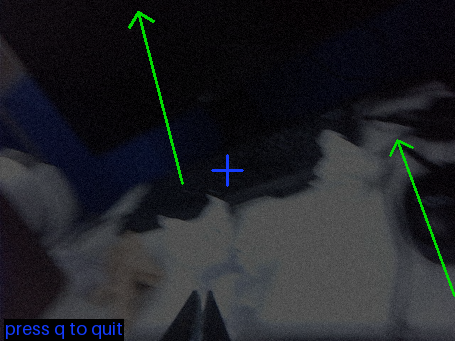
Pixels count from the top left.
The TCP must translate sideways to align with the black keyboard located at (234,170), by 0.6 cm right.
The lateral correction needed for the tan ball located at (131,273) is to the left.
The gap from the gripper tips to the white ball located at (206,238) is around 22.5 cm.
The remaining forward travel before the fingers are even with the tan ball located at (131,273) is 19.1 cm.
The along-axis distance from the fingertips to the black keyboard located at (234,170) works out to 37.2 cm.
